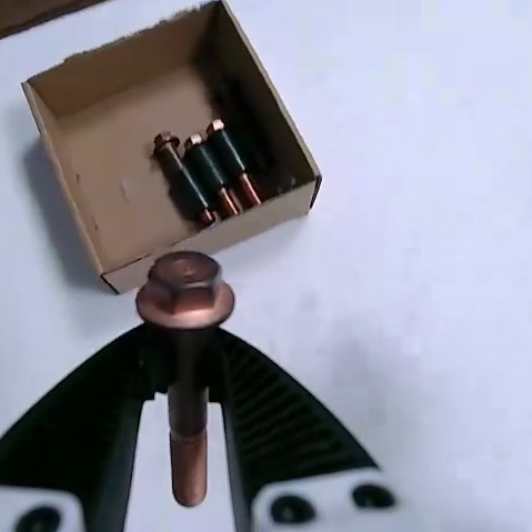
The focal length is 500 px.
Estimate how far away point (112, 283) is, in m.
0.325
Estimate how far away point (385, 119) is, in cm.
37.7
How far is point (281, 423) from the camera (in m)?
0.100
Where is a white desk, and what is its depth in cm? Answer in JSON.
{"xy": [430, 332], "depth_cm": 33.1}
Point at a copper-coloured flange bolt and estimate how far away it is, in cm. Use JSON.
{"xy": [186, 377], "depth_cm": 12.9}
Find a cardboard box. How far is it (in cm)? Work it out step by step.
Position in the image: (102, 166)
Edge pixels: (128, 36), (220, 250)
Size in pixels = sqrt((220 - 128)^2 + (250 - 36)^2) = 233 px
True size ≈ 16.5 cm
Depth = focal length * true size / size in pixels = 500 * 16.5 / 233 = 35.4 cm
